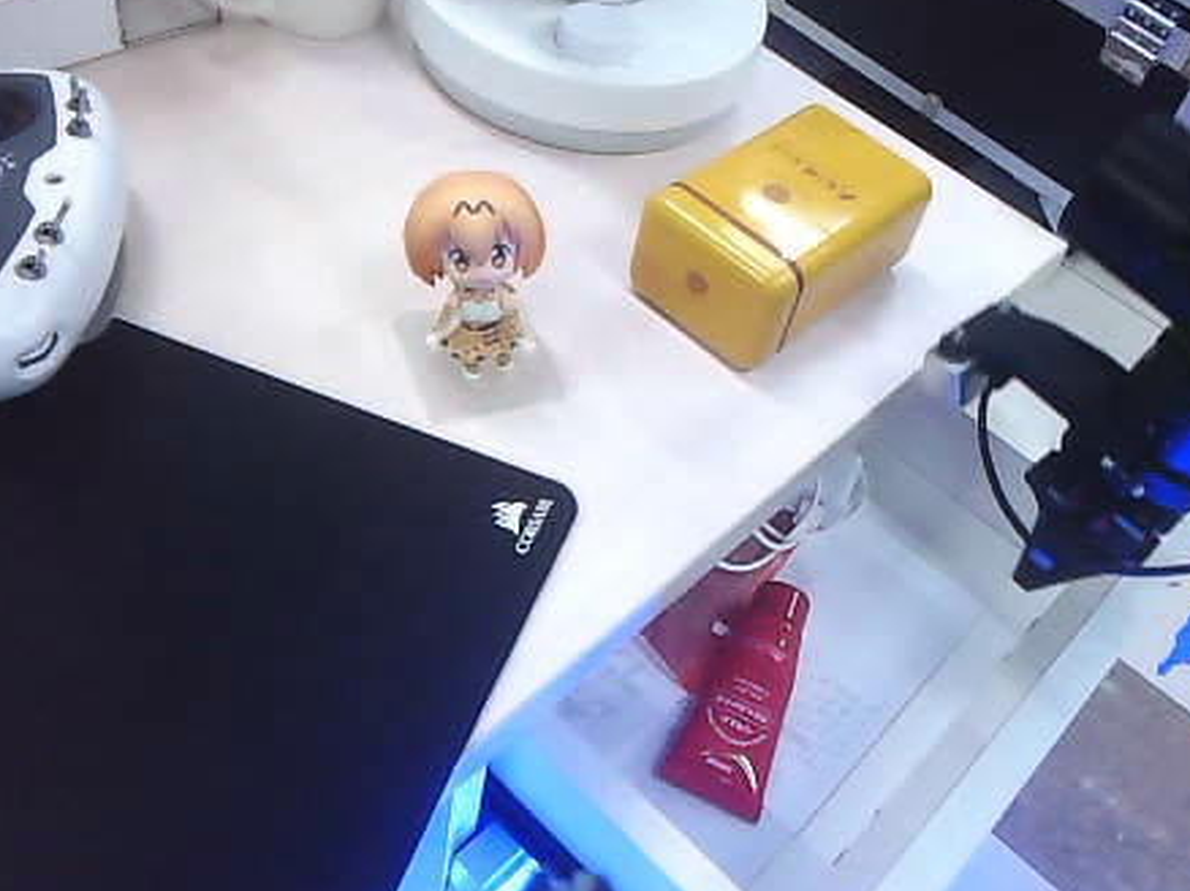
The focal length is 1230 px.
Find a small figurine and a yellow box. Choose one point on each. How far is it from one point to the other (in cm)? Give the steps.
Small figurine: at (476, 232), depth ≈ 47.8 cm
Yellow box: at (778, 232), depth ≈ 56.3 cm
Gap across the image ≈ 12.4 cm
Depth gap = 56.3 - 47.8 = 8.5 cm
Distance = √(gap across the image² + depth gap²) = √(12.4² + 8.5²) = 15.0 cm
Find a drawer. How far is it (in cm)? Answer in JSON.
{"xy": [946, 675], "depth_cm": 69.6}
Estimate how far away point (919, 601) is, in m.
0.725
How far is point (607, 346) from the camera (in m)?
0.576
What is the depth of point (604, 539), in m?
0.503
